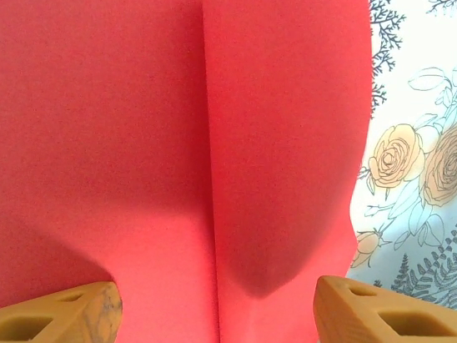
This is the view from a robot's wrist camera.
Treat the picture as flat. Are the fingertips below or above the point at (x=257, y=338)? Above
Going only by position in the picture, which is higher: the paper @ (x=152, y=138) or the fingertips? The paper @ (x=152, y=138)
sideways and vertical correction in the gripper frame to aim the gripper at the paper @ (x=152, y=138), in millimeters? 16 left and 44 up
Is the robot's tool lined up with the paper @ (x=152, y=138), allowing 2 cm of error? No
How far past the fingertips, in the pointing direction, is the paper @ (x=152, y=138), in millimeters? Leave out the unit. 8
